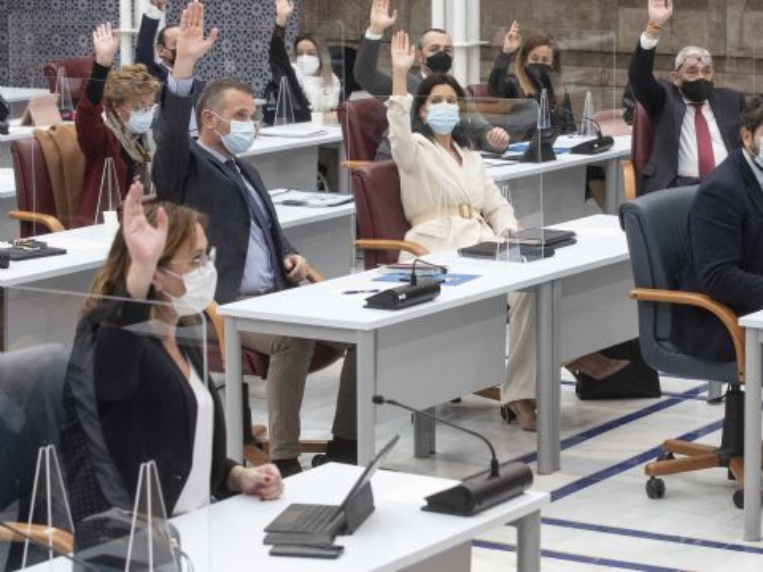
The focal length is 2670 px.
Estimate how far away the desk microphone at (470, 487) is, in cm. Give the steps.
Opposite edges: (374, 401), (532, 470)
Actual size across the view: about 39.2 cm
Size in the image = sqrt((532 - 374)^2 + (470 - 401)^2) = 172 px
Distance = focal length * actual size / size in the image = 2670 * 39.2 / 172 = 608.5 cm
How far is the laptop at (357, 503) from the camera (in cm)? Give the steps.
Opposite edges: (264, 529), (397, 442)
Actual size across the view: about 34.7 cm
Size in the image = sqrt((397 - 264)^2 + (529 - 442)^2) = 159 px
Distance = focal length * actual size / size in the image = 2670 * 34.7 / 159 = 582.7 cm
